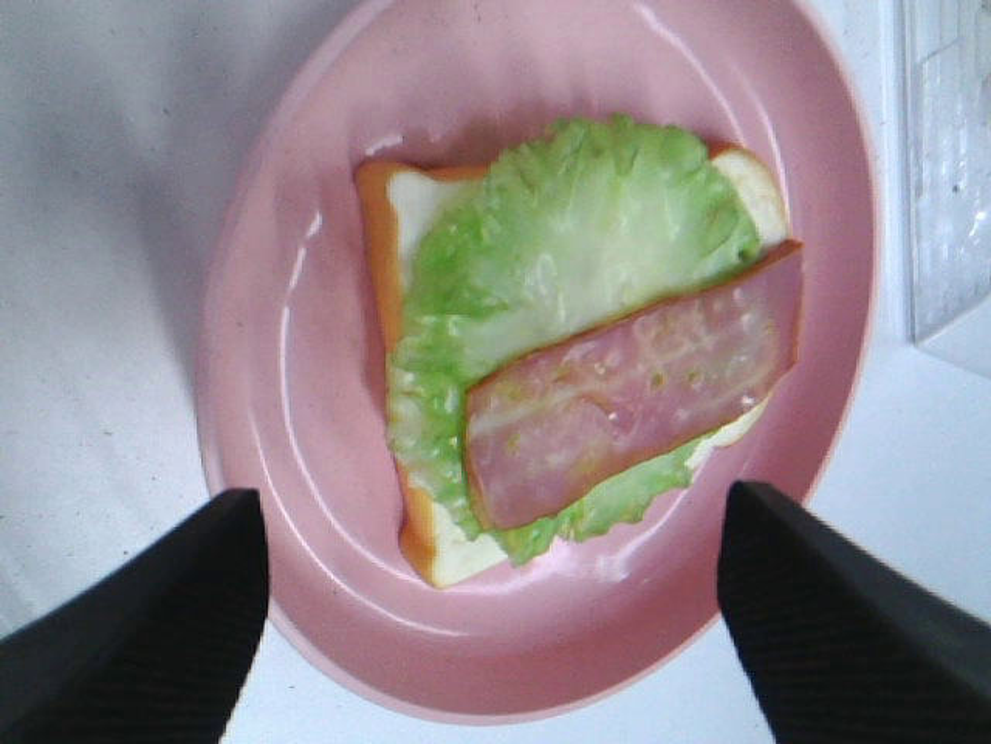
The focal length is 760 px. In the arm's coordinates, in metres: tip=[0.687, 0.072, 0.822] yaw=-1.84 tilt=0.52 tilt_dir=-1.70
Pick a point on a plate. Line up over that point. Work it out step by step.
Plate: at (293, 389)
Where the gripper would land: (317, 377)
Gap right in the image ≈ -0.006 m
Gap up in the image ≈ -0.003 m
Image right, in the arm's axes = (cos(yaw), sin(yaw)) = (cos(-1.84), sin(-1.84)) = (-0.266, -0.964)
Image up, in the arm's axes = (-sin(yaw), cos(yaw)) = (0.964, -0.266)
Move = gap right × image right + gap up × image up = -0.006 × (-0.266, -0.964) + (-0.003) × (0.964, -0.266) = (-0.001, 0.007) m
New position = tip + move = (0.687, 0.072) + (-0.001, 0.007) = (0.686, 0.079) m
Length of the move = √((-0.001)² + 0.007²) = 0.007 m
Lined up before moving (within 0.02 m)? 0.007 < 0.02, so yes
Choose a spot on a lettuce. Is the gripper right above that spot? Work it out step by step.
Lettuce: at (572, 233)
Where the gripper would land: (317, 377)
Gap right in the image ≈ 0.057 m
Gap up in the image ≈ 0.035 m
Image right, in the arm's axes = (cos(yaw), sin(yaw)) = (cos(-1.84), sin(-1.84)) = (-0.266, -0.964)
Image up, in the arm's axes = (-sin(yaw), cos(yaw)) = (0.964, -0.266)
Move = gap right × image right + gap up × image up = 0.057 × (-0.266, -0.964) + 0.035 × (0.964, -0.266) = (0.019, -0.064) m
New position = tip + move = (0.687, 0.072) + (0.019, -0.064) = (0.706, 0.008) m
Length of the move = √(0.019² + (-0.064)²) = 0.067 m
Lined up (within 0.02 m)? 0.067 ≥ 0.02, so no
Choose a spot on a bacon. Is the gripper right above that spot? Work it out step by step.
Bacon: at (626, 389)
Where the gripper would land: (317, 377)
Gap right in the image ≈ 0.074 m
Gap up in the image ≈ -0.006 m
Image right, in the arm's axes = (cos(yaw), sin(yaw)) = (cos(-1.84), sin(-1.84)) = (-0.266, -0.964)
Image up, in the arm's axes = (-sin(yaw), cos(yaw)) = (0.964, -0.266)
Move = gap right × image right + gap up × image up = 0.074 × (-0.266, -0.964) + (-0.006) × (0.964, -0.266) = (-0.025, -0.070) m
New position = tip + move = (0.687, 0.072) + (-0.025, -0.070) = (0.662, 0.002) m
Length of the move = √((-0.025)² + (-0.070)²) = 0.074 m
Lined up (within 0.02 m)? 0.074 ≥ 0.02, so no
